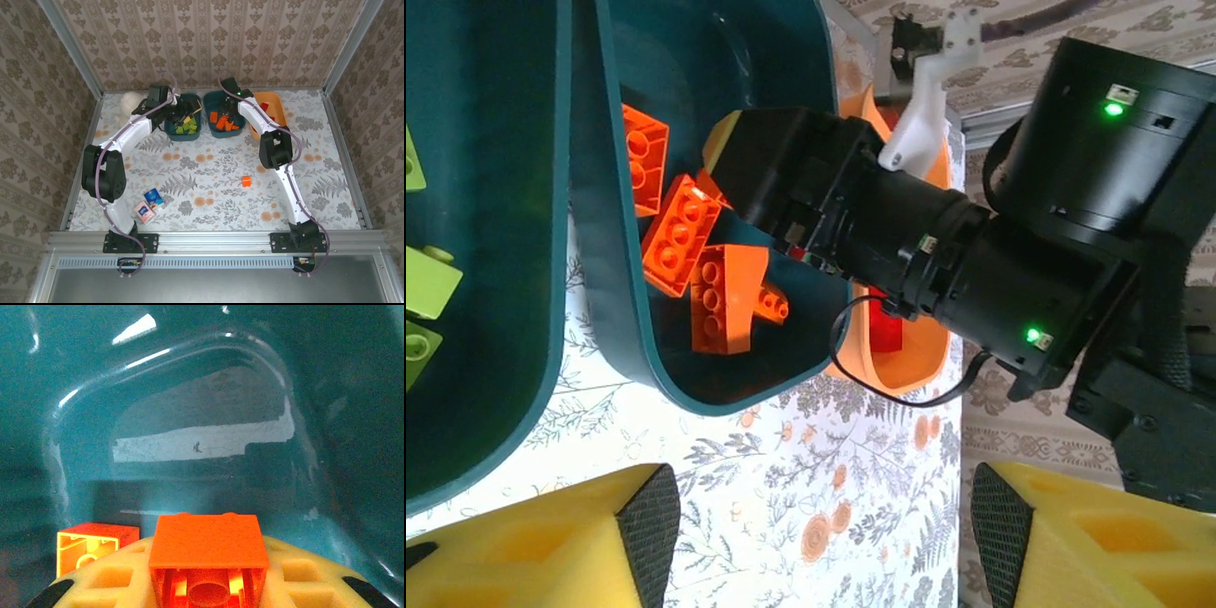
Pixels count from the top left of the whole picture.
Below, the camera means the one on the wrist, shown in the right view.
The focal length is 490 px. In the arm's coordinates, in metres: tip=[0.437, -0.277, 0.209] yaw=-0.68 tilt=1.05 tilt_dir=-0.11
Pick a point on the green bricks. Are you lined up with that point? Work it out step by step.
Green bricks: pixel (425, 273)
Going straight down, the gripper lands at: (523, 420)
Offset right in the image ≈ -0.019 m
Offset up in the image ≈ 0.050 m
Image right, in the arm's axes = (cos(yaw), sin(yaw)) = (cos(-0.68), sin(-0.68)) = (0.778, -0.629)
Image up, in the arm's axes = (-sin(yaw), cos(yaw)) = (0.629, 0.778)
Move = offset right × image right + offset up × image up = -0.019 × (0.778, -0.629) + 0.050 × (0.629, 0.778) = (0.017, 0.051) m
Goal = tip + move = (0.437, -0.277) + (0.017, 0.051) = (0.454, -0.226) m
Length of the move = √(0.017² + 0.051²) = 0.054 m
Lined up (within 0.02 m)? 0.054 ≥ 0.02, so no
